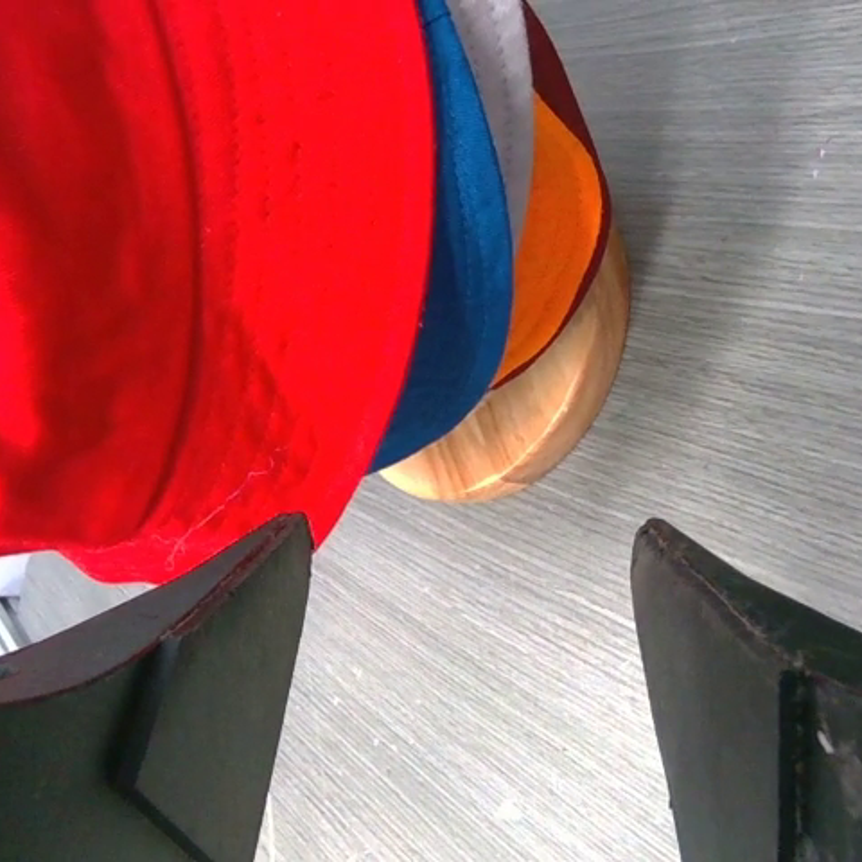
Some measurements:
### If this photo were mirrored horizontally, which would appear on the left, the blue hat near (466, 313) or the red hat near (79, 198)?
the blue hat

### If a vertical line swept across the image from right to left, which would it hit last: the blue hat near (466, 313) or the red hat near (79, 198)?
the red hat

